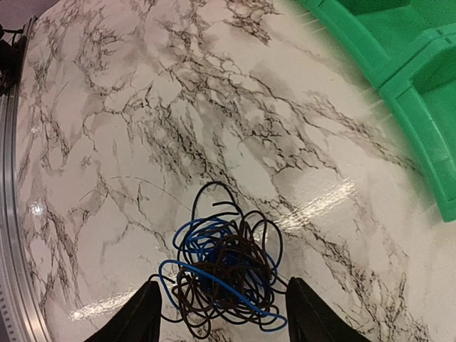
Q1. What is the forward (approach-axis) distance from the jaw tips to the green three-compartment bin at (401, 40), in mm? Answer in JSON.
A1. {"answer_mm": 182}

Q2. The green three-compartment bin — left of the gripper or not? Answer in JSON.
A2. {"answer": false}

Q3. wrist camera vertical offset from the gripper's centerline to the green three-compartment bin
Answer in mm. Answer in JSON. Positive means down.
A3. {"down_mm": -131}

